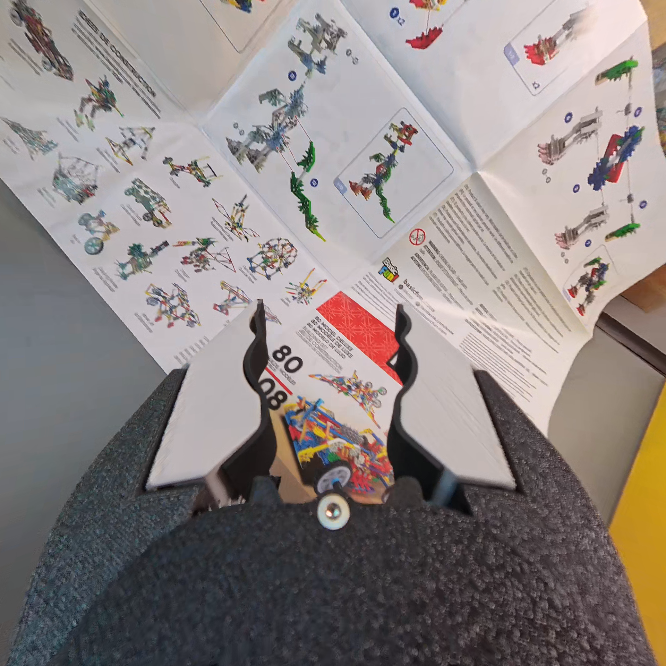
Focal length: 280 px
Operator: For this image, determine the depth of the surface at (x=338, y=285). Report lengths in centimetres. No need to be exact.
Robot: about 25 cm
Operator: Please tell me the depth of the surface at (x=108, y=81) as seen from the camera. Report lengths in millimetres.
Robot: about 276 mm
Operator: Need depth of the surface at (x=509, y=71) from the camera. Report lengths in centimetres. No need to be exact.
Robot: about 22 cm
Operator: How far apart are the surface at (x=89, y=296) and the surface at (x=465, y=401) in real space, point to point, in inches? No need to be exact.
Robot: about 10 in
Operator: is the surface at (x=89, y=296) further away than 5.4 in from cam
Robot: yes
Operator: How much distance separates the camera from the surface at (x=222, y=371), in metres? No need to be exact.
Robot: about 0.09 m
